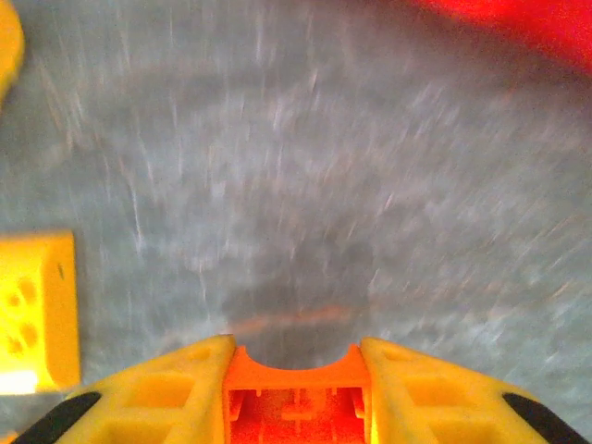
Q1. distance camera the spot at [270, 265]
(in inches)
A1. 5.8 in.

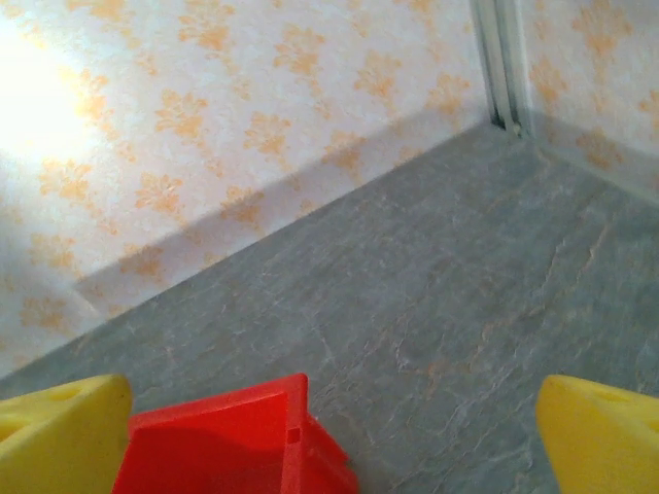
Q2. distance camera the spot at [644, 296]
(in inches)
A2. 10.0 in.

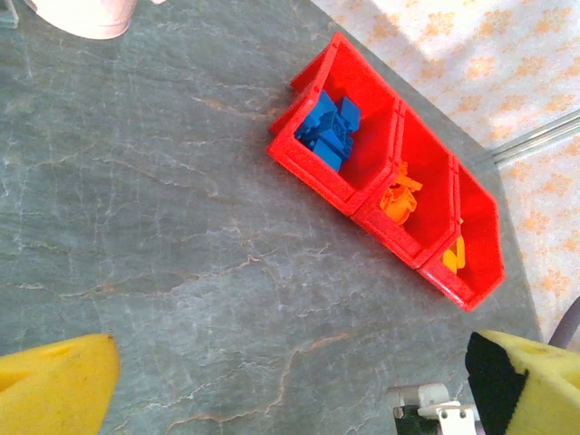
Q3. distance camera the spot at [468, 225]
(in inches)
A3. 22.0 in.

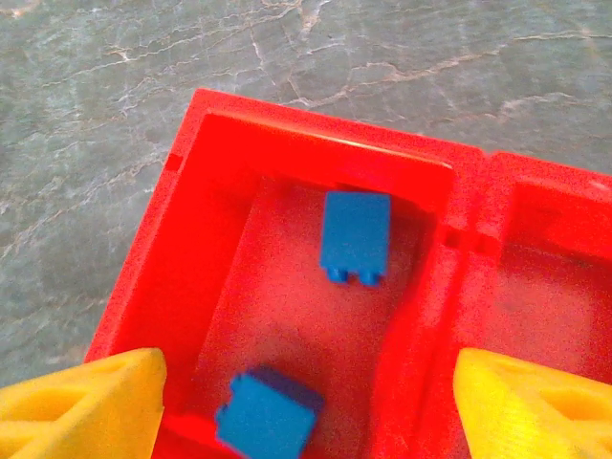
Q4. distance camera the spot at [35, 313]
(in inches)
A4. 9.4 in.

